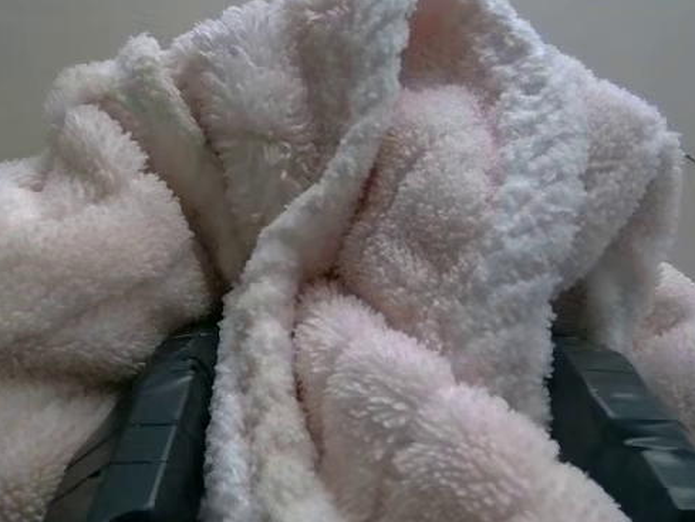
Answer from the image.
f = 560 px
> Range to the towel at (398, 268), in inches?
approximately 2.8 in
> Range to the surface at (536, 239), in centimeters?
approximately 6.7 cm
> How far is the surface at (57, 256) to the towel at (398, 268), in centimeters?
approximately 4.3 cm
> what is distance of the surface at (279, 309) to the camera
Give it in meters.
approximately 0.071 m
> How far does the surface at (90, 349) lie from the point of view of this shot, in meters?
approximately 0.070 m
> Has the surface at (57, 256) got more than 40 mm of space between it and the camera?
yes
